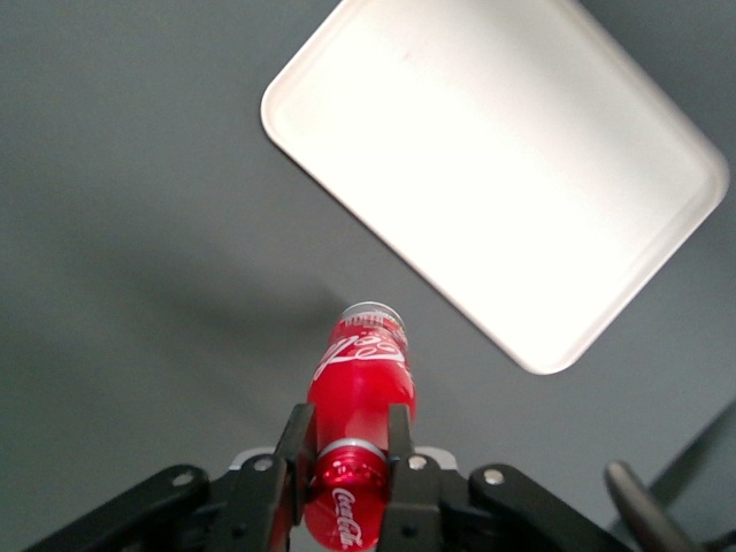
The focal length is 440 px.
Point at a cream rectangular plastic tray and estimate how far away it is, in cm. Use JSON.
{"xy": [489, 132], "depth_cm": 38.7}
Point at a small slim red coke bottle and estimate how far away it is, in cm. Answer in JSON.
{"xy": [361, 374], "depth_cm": 17.3}
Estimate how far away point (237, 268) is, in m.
0.39
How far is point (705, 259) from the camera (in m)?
0.42
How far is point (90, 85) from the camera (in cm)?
35.9
